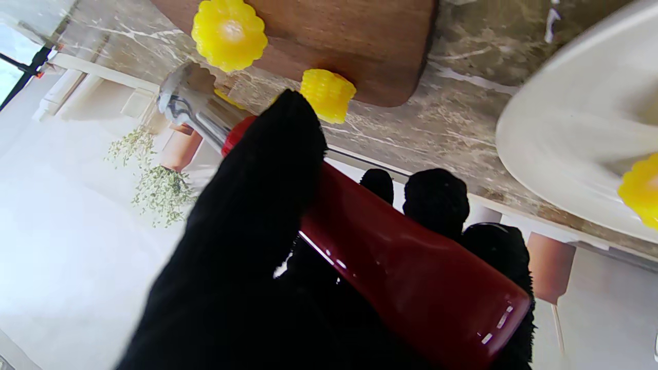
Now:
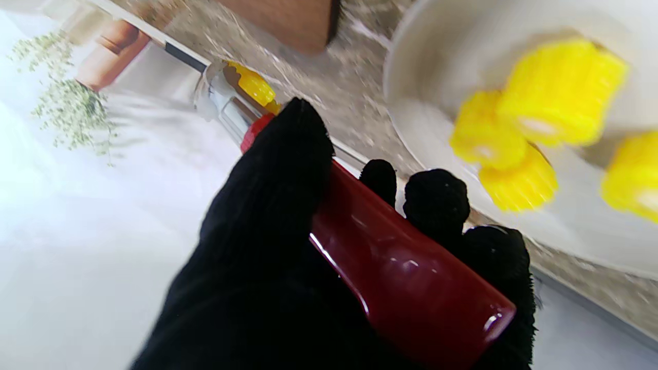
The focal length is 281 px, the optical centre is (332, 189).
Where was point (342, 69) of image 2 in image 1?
[422, 111]
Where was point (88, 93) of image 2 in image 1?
[173, 175]
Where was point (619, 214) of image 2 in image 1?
out of view
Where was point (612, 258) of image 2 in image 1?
out of view
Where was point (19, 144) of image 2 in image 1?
[126, 231]
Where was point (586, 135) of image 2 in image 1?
out of view
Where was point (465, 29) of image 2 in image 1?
[601, 61]
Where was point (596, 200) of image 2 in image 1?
out of view
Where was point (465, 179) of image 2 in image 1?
[592, 198]
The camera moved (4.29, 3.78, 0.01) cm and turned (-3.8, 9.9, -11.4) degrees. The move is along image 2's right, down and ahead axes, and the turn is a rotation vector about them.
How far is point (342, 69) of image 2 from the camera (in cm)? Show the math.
In image 1: (422, 111)
Lens distortion: small
Corrected for the turn = (422, 111) rotated by (3.8, -9.9, 11.4) degrees = (387, 109)
Parallax in x = 387 − 342 = 45 px
Pixels from centre = 387 − 332 = 55 px
Depth = (focal length × move right − pixels from centre × move ahead) / parallax = (281 × 4.29 − 55 × 0.01) / 45 = (1205.49 − 0.55) / 45 = 1204.94 / 45 = 26.8 cm
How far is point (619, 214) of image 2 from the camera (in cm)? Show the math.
In image 1: out of view, so can't triangulate
Depth by eye ≈ 19.6 cm
